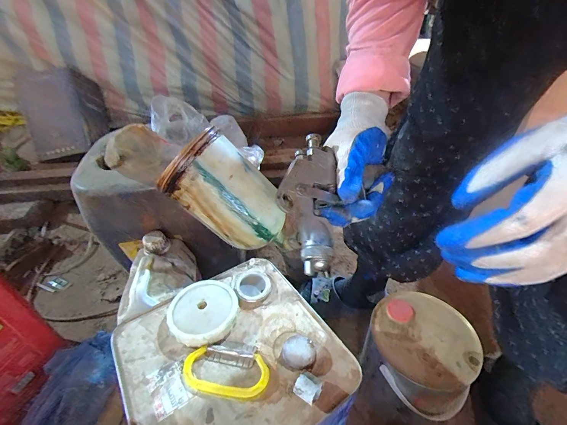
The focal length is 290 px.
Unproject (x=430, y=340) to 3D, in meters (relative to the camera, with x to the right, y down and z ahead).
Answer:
(0.248, 0.216, 0.483)

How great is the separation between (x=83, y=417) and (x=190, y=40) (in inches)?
48.87

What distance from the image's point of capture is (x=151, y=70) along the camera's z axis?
3.893 ft

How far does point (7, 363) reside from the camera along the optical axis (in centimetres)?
54.2

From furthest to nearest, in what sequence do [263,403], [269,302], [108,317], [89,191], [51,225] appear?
1. [51,225]
2. [108,317]
3. [89,191]
4. [269,302]
5. [263,403]

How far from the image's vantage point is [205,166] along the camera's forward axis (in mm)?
249

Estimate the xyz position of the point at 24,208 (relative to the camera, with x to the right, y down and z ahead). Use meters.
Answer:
(-0.924, -0.014, 1.025)

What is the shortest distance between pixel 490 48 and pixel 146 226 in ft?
2.140

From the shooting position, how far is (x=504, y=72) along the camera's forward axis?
1.235 feet

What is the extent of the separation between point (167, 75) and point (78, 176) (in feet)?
2.705

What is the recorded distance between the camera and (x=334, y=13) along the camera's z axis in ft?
3.832

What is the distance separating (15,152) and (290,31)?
4.235 ft

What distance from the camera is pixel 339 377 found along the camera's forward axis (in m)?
0.317

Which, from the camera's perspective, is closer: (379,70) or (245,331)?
(379,70)

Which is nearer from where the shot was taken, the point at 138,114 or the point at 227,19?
the point at 227,19

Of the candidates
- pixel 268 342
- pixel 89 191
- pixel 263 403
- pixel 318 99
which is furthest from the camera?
pixel 318 99

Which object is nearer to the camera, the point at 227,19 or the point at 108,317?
the point at 108,317

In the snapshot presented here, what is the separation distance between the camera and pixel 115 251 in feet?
2.100

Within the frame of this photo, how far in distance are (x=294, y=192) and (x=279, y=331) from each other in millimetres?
198

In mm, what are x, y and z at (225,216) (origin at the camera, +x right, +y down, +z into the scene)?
(-53, 4, 263)

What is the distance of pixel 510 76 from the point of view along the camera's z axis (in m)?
0.375

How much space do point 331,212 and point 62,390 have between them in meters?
0.615

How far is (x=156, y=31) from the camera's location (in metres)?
1.167
